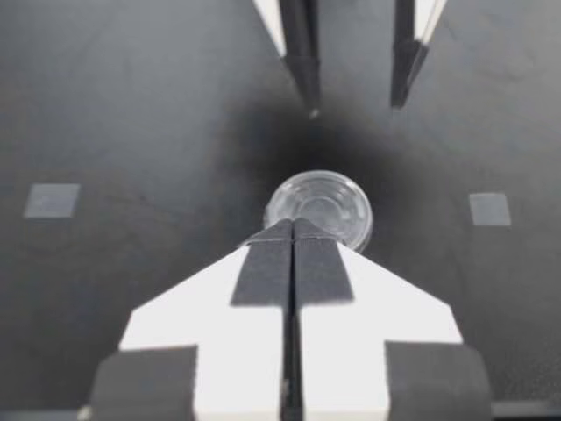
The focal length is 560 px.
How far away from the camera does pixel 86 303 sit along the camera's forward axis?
0.249m

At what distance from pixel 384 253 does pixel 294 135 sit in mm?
80

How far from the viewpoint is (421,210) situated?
274 mm

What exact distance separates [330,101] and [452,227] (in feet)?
0.314

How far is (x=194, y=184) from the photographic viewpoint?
28.0 centimetres

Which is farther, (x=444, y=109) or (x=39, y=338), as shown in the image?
(x=444, y=109)

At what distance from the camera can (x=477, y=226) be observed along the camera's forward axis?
270mm

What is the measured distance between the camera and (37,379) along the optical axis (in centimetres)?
23.3

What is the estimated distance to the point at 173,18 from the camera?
33.6 cm

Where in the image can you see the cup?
[322, 208]

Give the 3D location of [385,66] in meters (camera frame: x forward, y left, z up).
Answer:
(0.320, -0.050, 0.081)

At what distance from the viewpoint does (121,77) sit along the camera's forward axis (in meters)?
0.314

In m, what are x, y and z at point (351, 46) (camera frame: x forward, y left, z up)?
(0.328, -0.031, 0.094)

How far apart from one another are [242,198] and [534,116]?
0.165m

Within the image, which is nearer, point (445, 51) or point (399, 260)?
point (399, 260)

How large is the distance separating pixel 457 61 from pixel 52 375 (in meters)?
0.264

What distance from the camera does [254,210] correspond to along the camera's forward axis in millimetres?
273
